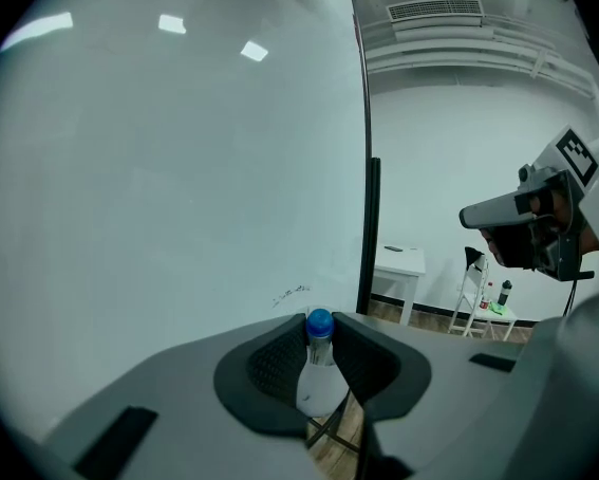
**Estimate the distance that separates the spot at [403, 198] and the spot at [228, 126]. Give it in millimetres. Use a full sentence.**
The distance from the spot at [403, 198] to the spot at [228, 126] is 1823 mm.

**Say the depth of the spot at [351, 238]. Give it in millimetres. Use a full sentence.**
In this image, the depth of the spot at [351, 238] is roughly 238 mm.

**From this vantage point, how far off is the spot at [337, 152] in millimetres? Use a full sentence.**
From the viewpoint of this photo, the spot at [337, 152] is 184 mm away.

